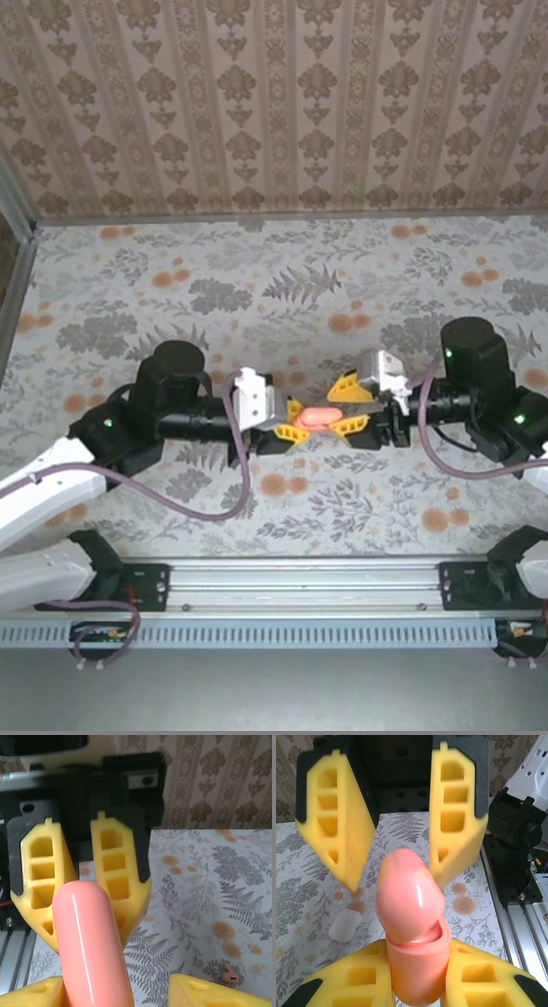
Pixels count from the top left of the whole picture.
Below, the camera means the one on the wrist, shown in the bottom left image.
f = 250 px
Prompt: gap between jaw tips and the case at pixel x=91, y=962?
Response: 2.0 cm.

